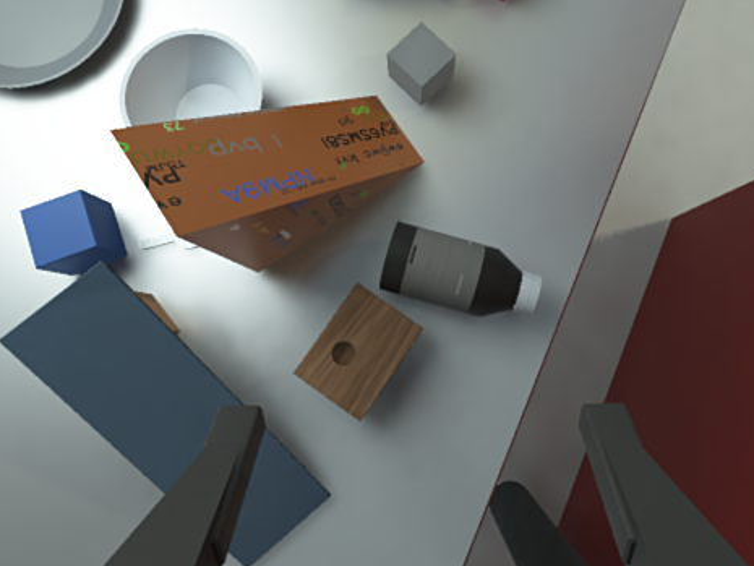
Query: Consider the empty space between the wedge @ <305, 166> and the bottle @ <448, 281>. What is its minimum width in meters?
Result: around 0.032 metres
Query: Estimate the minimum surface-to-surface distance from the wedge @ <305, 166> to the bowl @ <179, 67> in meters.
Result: around 0.008 metres
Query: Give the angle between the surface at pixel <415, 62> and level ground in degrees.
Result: around 0°
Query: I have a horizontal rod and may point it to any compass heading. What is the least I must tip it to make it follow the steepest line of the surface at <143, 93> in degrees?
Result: around 63°
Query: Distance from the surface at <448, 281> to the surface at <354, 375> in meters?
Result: around 0.092 metres
